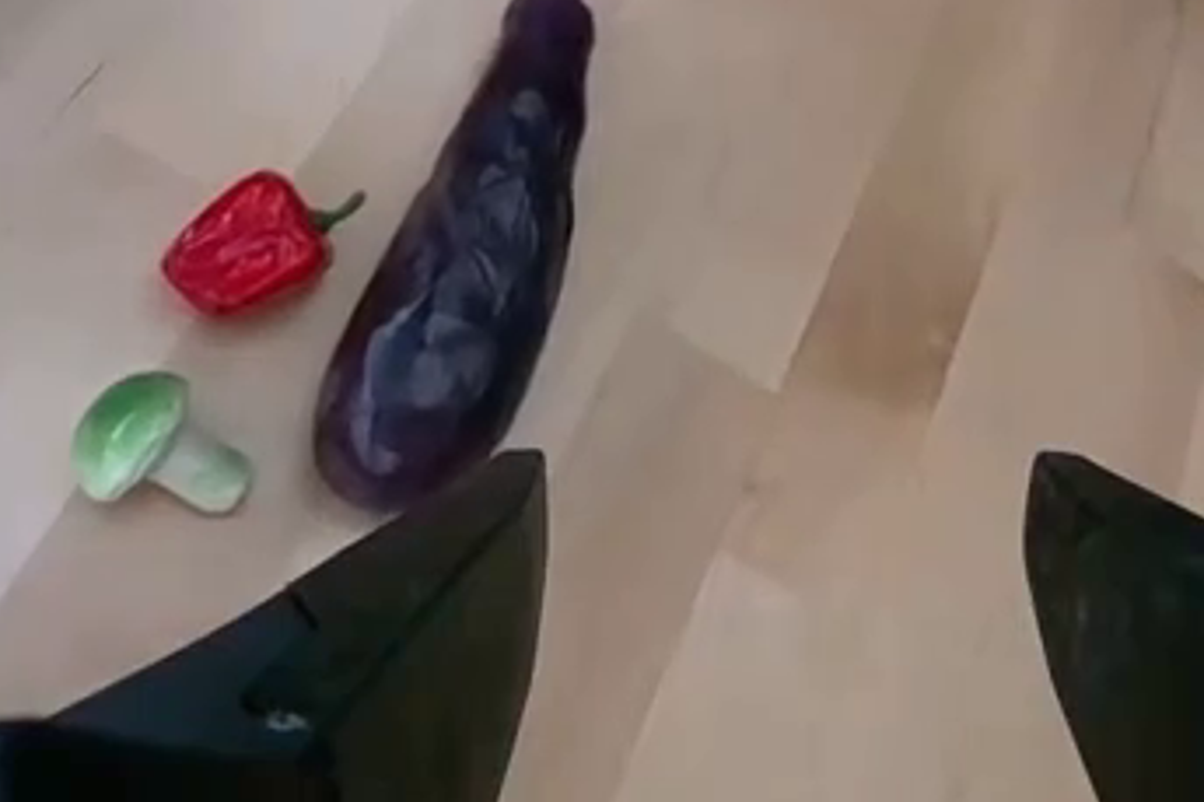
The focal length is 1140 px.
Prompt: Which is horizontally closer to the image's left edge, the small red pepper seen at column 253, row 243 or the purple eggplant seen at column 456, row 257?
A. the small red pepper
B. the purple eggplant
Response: A.

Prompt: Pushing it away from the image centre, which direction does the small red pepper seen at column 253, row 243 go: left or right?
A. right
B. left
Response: B.

